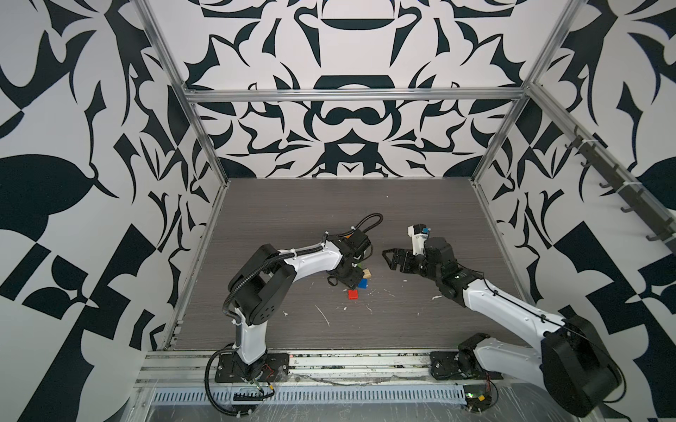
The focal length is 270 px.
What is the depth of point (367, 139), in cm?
112.8
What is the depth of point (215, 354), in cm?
69.1
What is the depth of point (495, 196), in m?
1.147
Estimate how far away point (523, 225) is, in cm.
97.0
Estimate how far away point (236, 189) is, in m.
1.254
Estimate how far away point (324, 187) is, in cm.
123.1
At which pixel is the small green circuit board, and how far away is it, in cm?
(478, 398), 71.4 cm
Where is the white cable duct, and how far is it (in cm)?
(411, 394), 71.5 cm
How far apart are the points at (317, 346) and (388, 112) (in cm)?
85.3
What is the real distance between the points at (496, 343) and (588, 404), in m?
0.227
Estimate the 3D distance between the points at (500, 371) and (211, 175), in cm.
121.7
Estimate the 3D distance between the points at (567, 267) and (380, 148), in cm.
75.3
